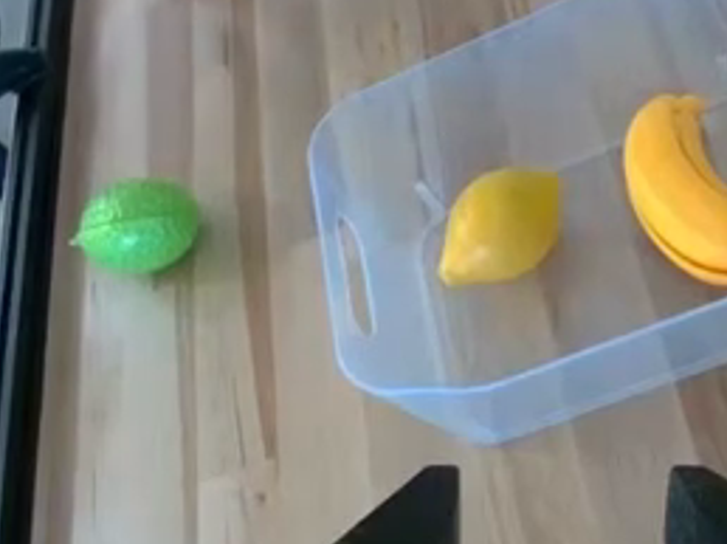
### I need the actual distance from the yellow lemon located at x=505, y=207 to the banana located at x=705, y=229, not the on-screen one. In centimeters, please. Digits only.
8.5

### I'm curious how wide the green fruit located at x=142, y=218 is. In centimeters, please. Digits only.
5.8

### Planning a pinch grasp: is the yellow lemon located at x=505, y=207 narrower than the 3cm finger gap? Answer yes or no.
No.

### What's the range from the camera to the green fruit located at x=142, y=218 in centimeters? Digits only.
45.0

